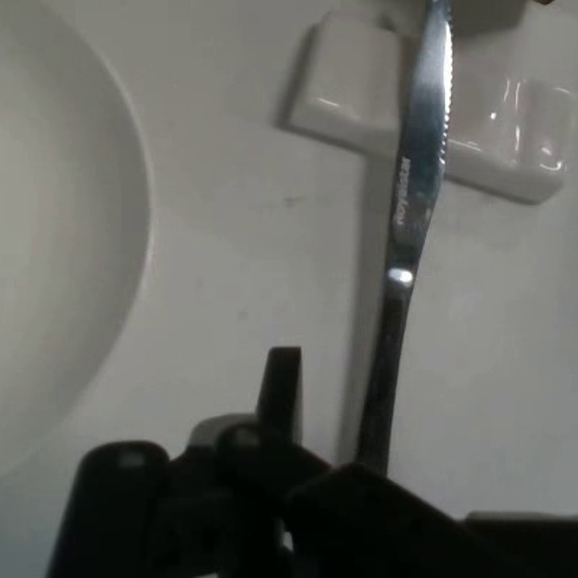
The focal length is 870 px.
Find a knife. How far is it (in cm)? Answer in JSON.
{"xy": [424, 129], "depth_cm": 31.1}
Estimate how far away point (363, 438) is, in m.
0.301
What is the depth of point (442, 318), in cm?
32.0
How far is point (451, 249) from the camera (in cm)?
32.6
